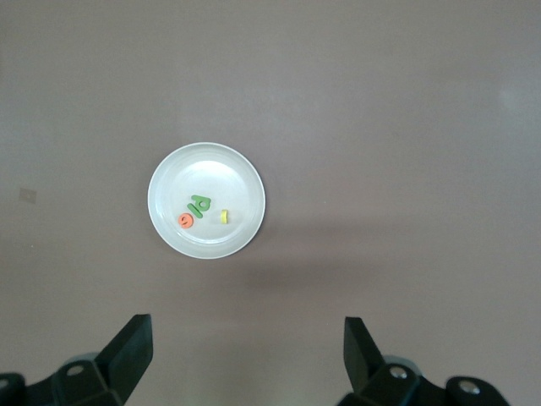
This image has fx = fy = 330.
The z-distance from the camera to point column 155, row 360 is 62 cm.
The z-distance from the camera to point column 447, row 136 is 56 cm.
The z-distance from the camera to point column 523, row 165 is 56 cm.
